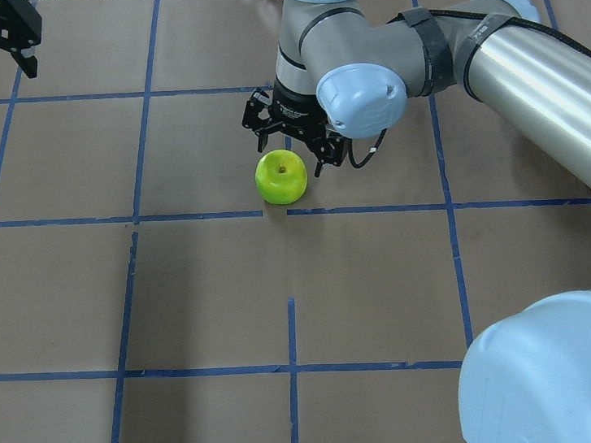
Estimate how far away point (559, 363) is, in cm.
22.1
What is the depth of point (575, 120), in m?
0.40
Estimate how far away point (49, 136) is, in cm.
96.9
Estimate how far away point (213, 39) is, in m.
1.04
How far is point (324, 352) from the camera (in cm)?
79.3
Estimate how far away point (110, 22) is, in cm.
106.8
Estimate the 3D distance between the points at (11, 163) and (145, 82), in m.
0.26
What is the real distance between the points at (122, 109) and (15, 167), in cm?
20.2
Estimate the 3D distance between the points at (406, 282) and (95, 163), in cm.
53.5
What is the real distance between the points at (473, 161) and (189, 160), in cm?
46.0
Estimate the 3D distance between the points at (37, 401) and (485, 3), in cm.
74.1
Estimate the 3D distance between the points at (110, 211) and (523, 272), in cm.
63.6
